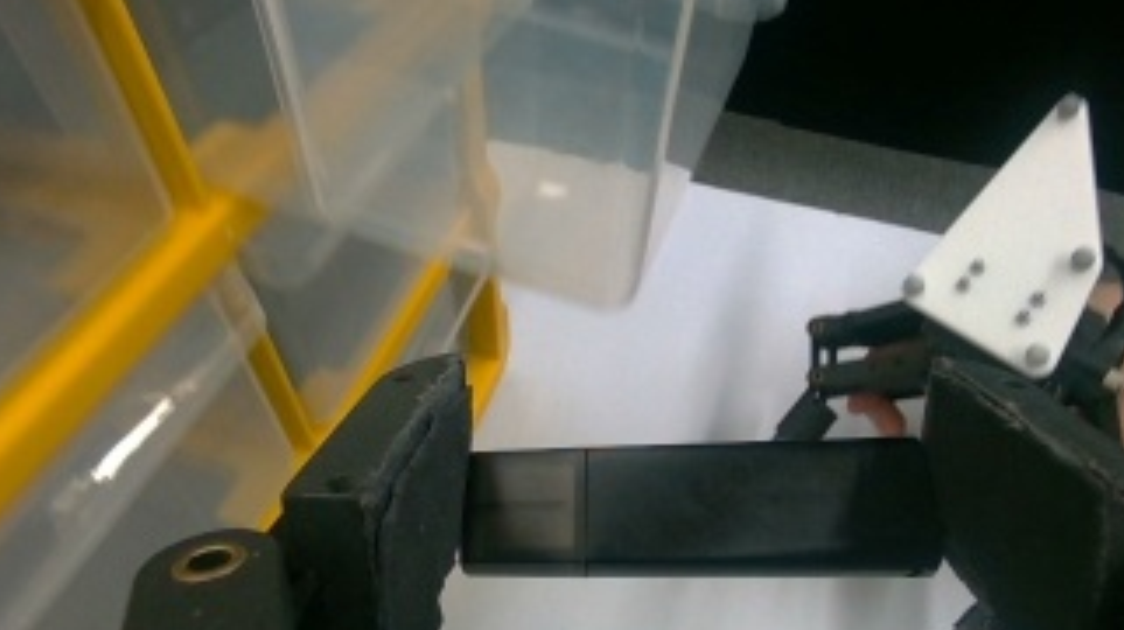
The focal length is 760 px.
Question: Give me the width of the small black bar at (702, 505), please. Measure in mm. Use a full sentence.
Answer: To fit around the small black bar at (702, 505), the fingers should spread 15 mm.

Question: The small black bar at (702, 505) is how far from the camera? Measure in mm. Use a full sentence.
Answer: Measured from the camera, the small black bar at (702, 505) is 89 mm away.

